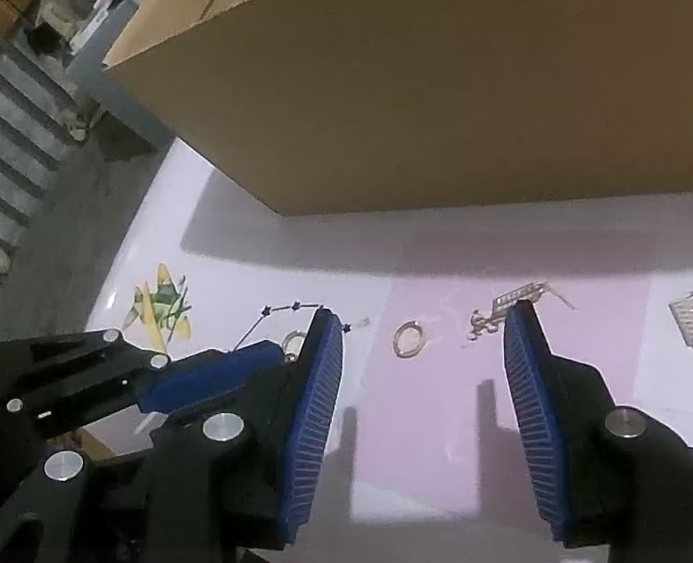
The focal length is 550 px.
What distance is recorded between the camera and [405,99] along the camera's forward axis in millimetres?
144

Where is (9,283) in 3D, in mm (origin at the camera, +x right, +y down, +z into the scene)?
(-1470, 70, 2068)

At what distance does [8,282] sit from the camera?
209.5 centimetres

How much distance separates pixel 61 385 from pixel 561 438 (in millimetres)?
182

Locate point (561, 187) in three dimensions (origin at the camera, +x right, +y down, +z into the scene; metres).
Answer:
(0.069, -0.029, 0.164)

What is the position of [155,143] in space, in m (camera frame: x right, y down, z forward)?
(-0.584, -0.394, 1.547)

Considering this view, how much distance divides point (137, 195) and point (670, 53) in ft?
5.283

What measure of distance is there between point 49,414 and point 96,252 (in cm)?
152.7

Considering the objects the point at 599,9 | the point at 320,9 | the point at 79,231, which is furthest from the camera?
the point at 79,231

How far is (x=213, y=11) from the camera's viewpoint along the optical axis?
228 mm

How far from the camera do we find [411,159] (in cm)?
17.5

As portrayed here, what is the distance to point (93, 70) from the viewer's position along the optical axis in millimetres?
1338

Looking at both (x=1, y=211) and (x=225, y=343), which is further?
(x=1, y=211)

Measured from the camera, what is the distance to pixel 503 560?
139mm

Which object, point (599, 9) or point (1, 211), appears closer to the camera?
point (599, 9)

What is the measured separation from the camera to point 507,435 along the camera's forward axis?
0.507 feet

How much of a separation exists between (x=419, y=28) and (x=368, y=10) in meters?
0.013

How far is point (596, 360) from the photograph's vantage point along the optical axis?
0.481ft

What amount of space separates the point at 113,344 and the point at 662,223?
0.206 m

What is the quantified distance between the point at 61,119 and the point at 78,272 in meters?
1.065

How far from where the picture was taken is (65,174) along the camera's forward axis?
2.139 meters

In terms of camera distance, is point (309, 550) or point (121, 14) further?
point (121, 14)

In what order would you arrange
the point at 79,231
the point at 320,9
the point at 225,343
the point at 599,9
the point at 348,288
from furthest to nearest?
1. the point at 79,231
2. the point at 225,343
3. the point at 348,288
4. the point at 320,9
5. the point at 599,9
